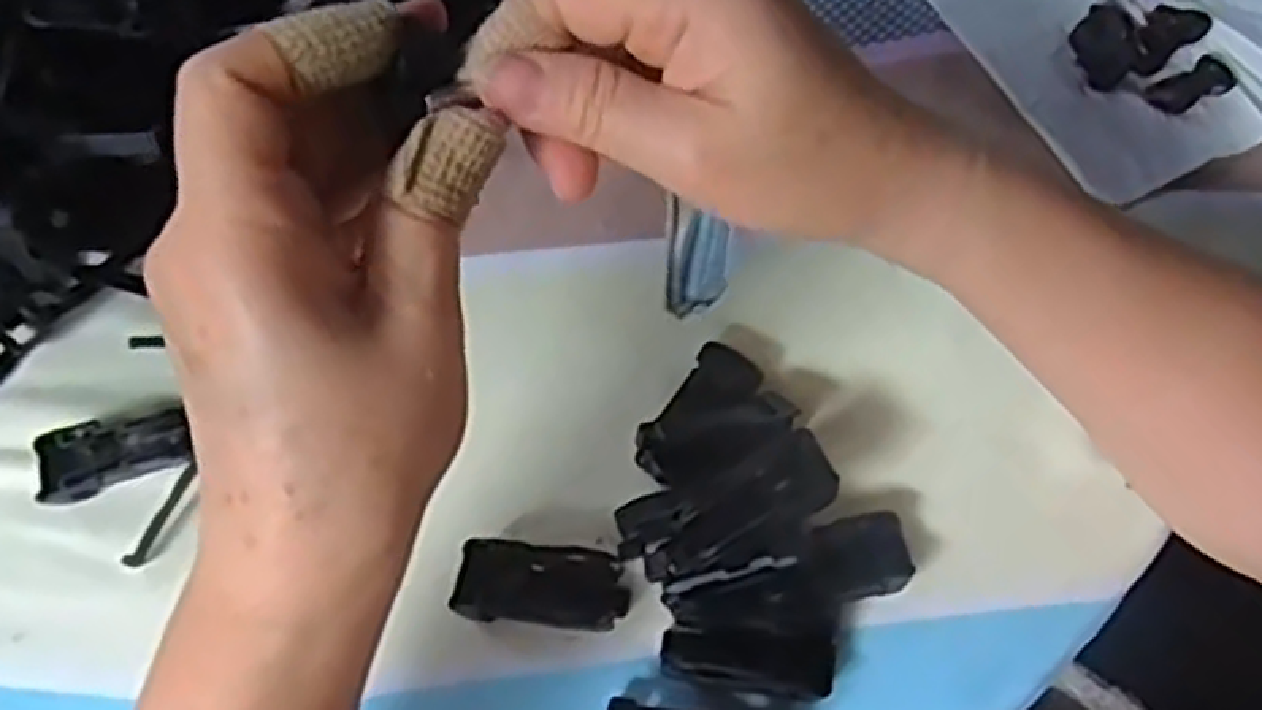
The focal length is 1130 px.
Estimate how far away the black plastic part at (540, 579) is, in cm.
32.2
